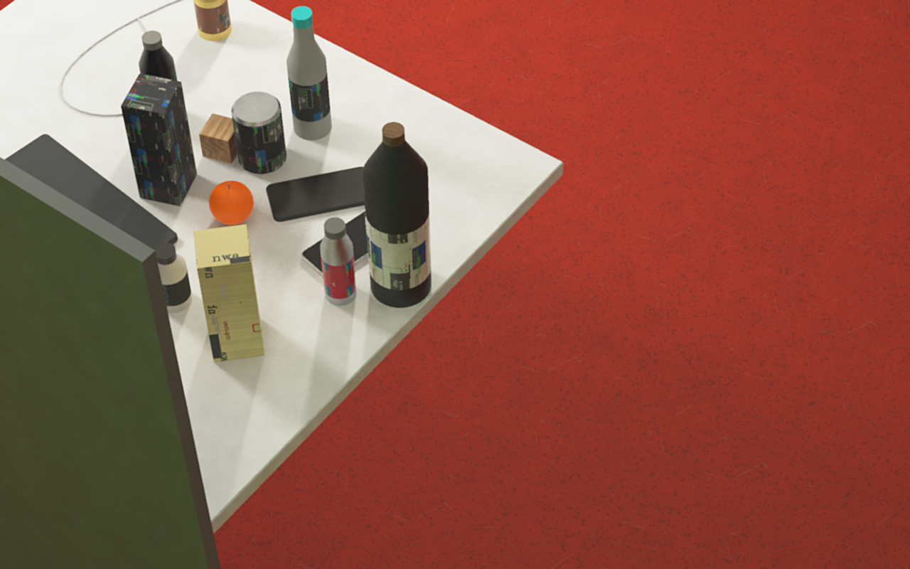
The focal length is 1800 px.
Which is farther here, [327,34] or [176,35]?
[327,34]

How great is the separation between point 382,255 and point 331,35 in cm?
143.9

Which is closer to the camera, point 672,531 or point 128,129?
point 128,129

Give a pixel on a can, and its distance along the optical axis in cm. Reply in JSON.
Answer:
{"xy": [259, 132], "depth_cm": 264.5}

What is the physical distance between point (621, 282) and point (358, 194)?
2.734 ft

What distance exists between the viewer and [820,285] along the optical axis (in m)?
3.356

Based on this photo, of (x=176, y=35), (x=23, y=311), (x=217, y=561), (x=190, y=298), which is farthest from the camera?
(x=176, y=35)

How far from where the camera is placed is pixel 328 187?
2.689 meters

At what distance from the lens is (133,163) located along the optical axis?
263.1 cm

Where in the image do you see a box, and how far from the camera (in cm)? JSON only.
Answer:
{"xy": [159, 139], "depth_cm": 257.3}

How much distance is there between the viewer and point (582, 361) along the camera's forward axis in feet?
10.646

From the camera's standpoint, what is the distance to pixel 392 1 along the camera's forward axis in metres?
3.884

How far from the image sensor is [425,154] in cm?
274.2

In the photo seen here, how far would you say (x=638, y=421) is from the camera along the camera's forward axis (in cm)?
315.8

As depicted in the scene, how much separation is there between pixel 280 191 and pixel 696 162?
3.785 feet

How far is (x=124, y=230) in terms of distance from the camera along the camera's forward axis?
2.631 m

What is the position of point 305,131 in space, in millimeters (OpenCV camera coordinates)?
(-229, -234, 2751)

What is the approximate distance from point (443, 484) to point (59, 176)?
2.794 feet

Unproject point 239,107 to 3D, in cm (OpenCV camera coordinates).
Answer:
(-31.9, -26.2, 265.6)
